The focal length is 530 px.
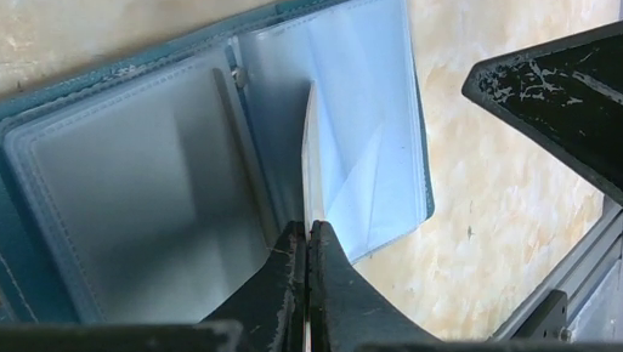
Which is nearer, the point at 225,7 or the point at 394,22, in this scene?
the point at 225,7

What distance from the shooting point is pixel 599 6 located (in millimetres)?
411

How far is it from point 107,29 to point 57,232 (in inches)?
1.95

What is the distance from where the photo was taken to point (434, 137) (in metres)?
0.248

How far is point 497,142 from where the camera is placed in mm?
304

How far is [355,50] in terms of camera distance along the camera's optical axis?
6.83 inches

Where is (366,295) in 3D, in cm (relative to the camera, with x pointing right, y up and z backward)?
(0.9, -2.1, -9.2)

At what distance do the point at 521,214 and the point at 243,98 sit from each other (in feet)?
0.859

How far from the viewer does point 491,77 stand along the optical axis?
6.83 inches

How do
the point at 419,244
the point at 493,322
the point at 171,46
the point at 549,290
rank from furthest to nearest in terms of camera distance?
the point at 549,290 > the point at 493,322 > the point at 419,244 > the point at 171,46

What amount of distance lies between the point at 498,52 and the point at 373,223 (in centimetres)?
14.8

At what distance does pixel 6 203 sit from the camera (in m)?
0.108

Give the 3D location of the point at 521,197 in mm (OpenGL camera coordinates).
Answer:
(138, -14, -345)

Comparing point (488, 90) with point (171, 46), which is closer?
point (171, 46)

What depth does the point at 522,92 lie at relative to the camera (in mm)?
168

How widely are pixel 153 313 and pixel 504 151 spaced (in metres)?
0.244

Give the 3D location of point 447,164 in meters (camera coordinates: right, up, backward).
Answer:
(0.068, 0.006, -0.262)

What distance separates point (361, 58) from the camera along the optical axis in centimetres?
17.6

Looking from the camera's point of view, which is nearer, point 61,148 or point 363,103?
point 61,148

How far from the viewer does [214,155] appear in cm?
14.1

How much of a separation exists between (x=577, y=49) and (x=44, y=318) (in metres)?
0.160

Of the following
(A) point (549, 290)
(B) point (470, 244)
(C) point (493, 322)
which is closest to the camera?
(B) point (470, 244)

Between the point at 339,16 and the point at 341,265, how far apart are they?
0.091 m
